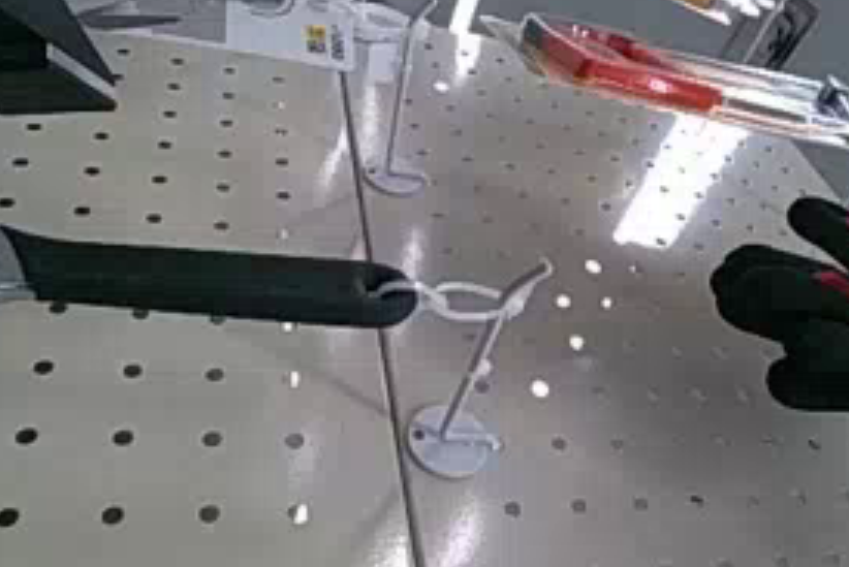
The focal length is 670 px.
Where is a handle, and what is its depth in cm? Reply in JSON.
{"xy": [184, 280], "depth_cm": 16.7}
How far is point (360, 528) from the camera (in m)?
0.23
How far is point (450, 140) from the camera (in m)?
0.42
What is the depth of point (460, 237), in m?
0.36
